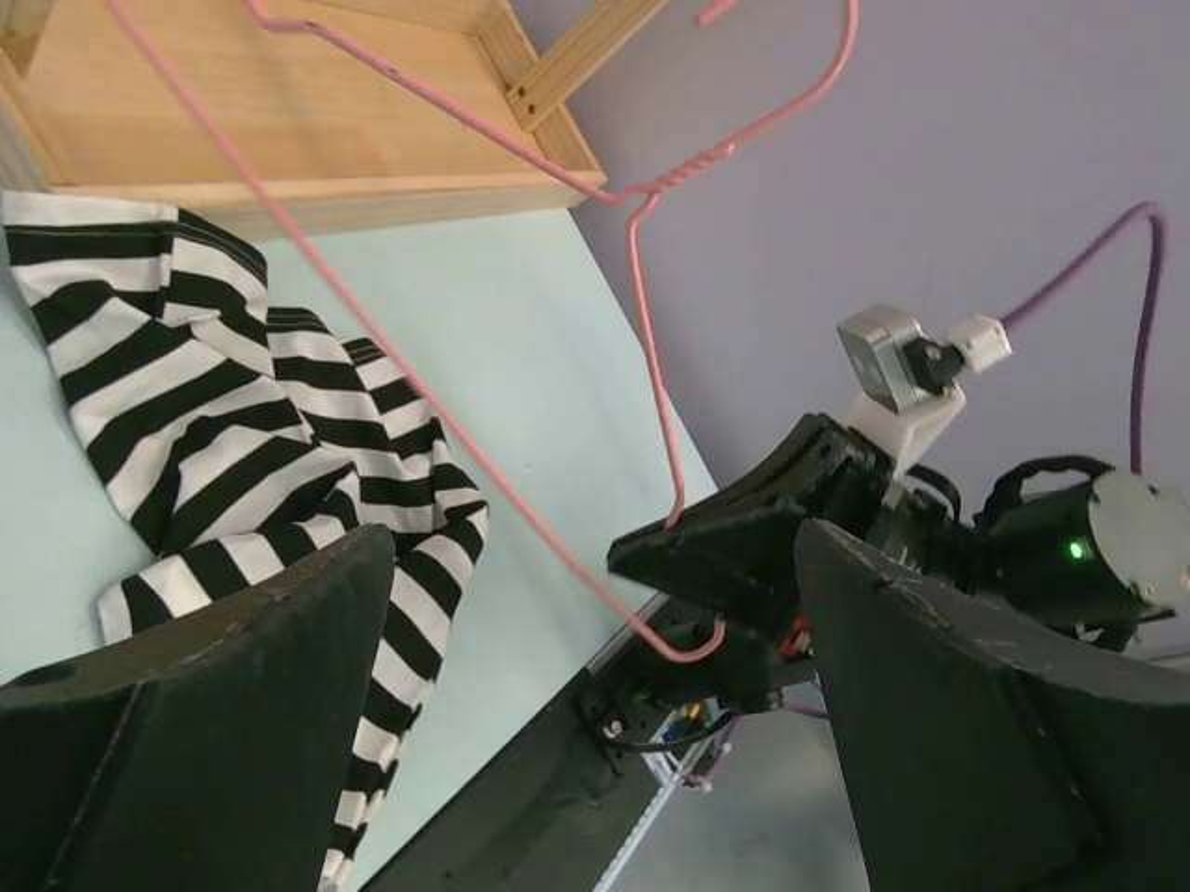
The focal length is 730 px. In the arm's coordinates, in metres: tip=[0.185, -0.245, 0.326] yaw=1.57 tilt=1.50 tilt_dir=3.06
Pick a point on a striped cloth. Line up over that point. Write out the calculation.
Striped cloth: pixel (246, 437)
Going straight down, the gripper lands at: (106, 757)
Offset right in the picture ≈ 0.008 m
Offset up in the picture ≈ 0.169 m
Picture right, in the arm's axes = (cos(yaw), sin(yaw)) = (cos(1.57), sin(1.57)) = (0.001, 1.000)
Picture up, in the arm's axes = (-sin(yaw), cos(yaw)) = (-1.000, 0.001)
Move = offset right · picture right + offset up · picture up = 0.008 · (0.001, 1.000) + 0.169 · (-1.000, 0.001) = (-0.169, 0.008) m
New position = tip + move = (0.185, -0.245) + (-0.169, 0.008) = (0.016, -0.237) m
Distance to move = √((-0.169)² + 0.008²) = 0.169 m
Lined up before moving (within 0.02 m)? 0.169 ≥ 0.02, so no
